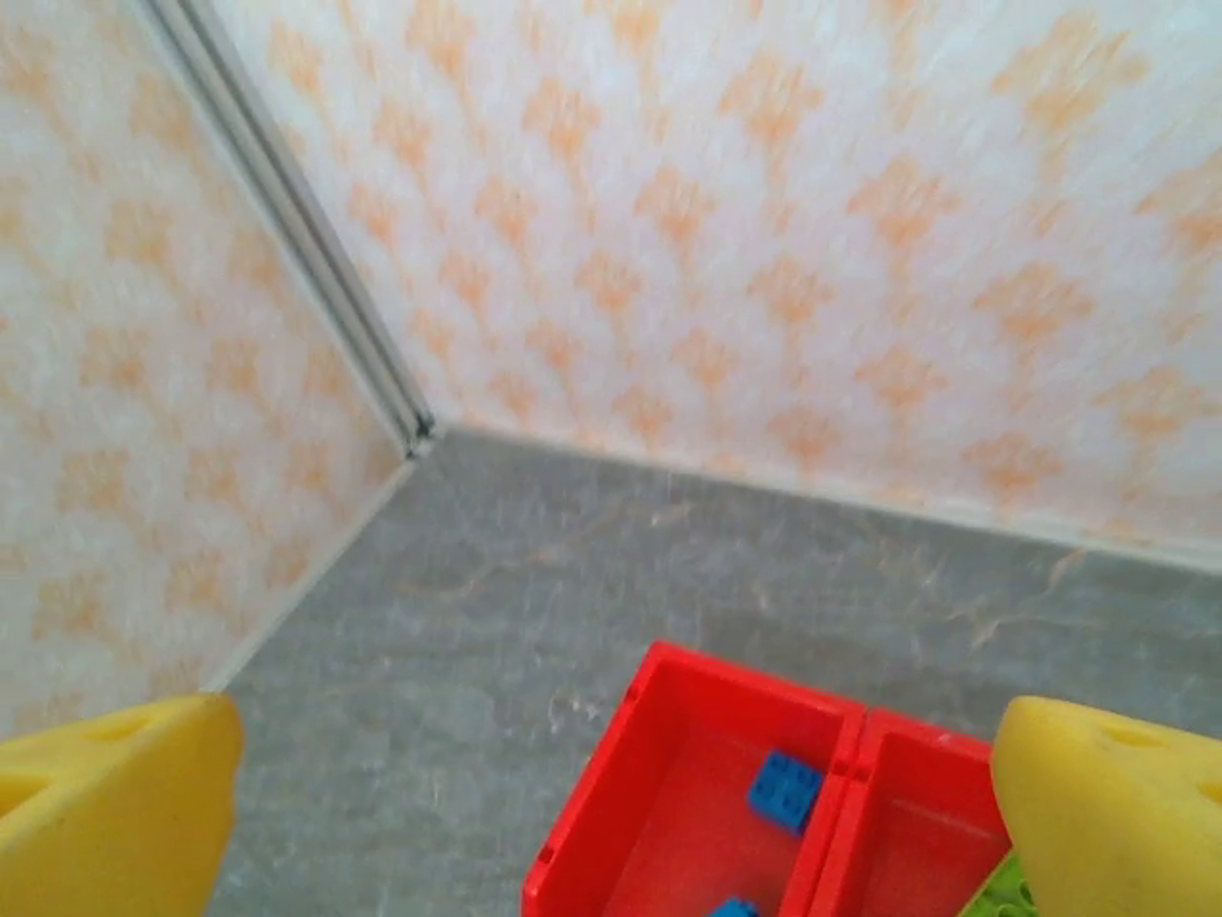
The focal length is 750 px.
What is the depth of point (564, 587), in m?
0.570
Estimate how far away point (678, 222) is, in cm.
49.7
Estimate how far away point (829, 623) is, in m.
0.491
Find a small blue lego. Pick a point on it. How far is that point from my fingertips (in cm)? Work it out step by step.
Where the fingertips would meet: pixel (621, 733), depth: about 9.3 cm
Small blue lego: pixel (783, 793), depth: about 39.8 cm
Forward = object depth - fingertip depth = 39.8 - 9.3 = 30.5 cm
Right of the fingertips: about 8.8 cm
Down from the fingertips: about 14.8 cm
Straight-line distance = sqrt(forward^2 + right^2 + down^2) = sqrt(30.5^2 + 8.8^2 + 14.8^2) = 35.0 cm
